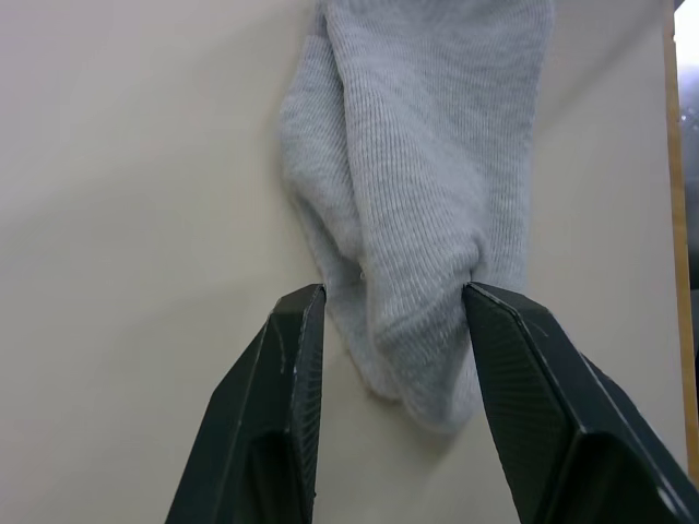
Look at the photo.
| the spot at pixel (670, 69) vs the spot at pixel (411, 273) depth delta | 9.1 centimetres |
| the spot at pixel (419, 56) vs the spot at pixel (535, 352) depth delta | 7.0 centimetres |
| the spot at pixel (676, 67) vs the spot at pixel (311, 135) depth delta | 6.0 centimetres |
